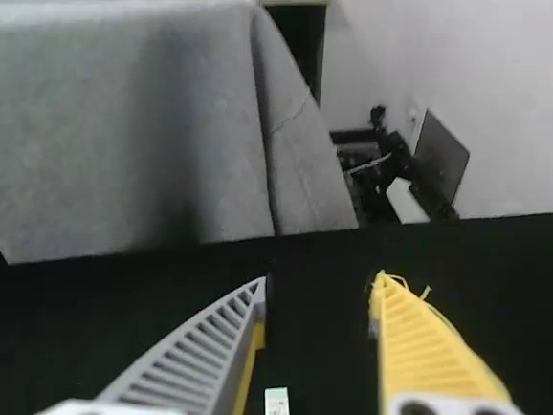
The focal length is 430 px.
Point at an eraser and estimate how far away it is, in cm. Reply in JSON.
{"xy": [276, 401], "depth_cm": 30.7}
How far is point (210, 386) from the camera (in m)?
0.080
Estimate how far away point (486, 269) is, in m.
0.412
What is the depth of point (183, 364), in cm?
8.5
